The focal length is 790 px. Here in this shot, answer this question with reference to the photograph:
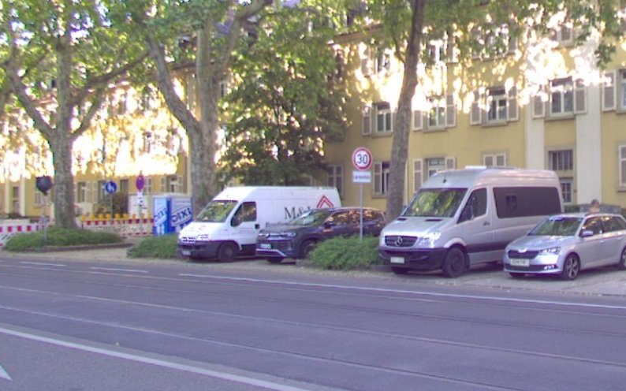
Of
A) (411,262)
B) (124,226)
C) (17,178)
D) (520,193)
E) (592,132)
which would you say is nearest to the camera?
(411,262)

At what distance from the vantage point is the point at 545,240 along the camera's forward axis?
1749cm

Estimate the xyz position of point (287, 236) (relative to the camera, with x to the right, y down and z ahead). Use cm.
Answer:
(-66, 117, 2332)

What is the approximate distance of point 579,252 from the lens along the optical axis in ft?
55.6

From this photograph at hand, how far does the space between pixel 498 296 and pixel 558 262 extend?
3.49 m

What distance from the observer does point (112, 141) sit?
58.5 meters

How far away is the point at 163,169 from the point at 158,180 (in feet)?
2.89

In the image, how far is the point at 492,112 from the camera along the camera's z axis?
34.5 m

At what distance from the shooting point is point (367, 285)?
55.7ft

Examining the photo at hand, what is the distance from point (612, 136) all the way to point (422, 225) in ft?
47.0

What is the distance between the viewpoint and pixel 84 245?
3674 cm

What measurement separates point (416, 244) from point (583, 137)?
15.0 m

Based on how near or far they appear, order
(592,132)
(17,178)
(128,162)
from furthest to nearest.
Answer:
(17,178) > (128,162) > (592,132)

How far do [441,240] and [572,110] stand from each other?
15.1 m

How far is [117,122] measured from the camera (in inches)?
2281

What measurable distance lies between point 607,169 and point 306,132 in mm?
18076

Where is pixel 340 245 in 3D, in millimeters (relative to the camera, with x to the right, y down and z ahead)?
(790, 1326, 21740)

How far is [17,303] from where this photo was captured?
571 inches

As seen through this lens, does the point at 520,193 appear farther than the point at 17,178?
No

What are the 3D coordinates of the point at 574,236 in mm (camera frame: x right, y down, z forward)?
(5896, 893, 17103)

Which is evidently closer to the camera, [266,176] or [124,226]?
[266,176]

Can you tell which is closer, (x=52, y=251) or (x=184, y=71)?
(x=52, y=251)

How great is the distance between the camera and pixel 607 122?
29.2m
